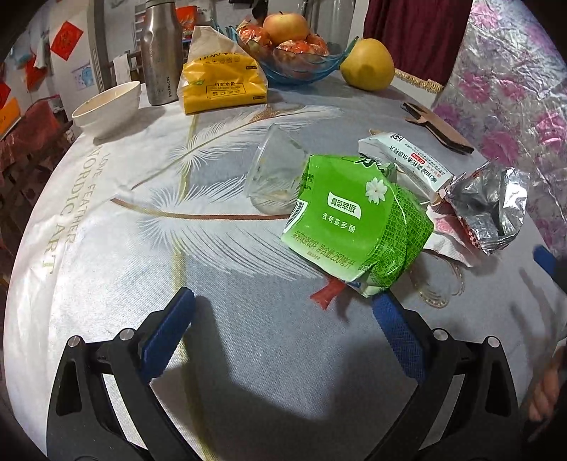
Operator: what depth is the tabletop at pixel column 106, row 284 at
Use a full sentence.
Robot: The depth of the tabletop at pixel column 106, row 284 is 10.9 cm.
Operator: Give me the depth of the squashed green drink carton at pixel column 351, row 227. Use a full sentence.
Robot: Along the camera's viewing axis, the squashed green drink carton at pixel column 351, row 227 is 9.9 cm out.
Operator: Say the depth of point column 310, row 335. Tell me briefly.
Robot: The camera depth at point column 310, row 335 is 10.9 cm.
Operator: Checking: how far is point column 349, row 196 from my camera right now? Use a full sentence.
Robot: The estimated depth of point column 349, row 196 from the camera is 10.2 cm.
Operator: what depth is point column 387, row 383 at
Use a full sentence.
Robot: The estimated depth of point column 387, row 383 from the camera is 9.1 cm.
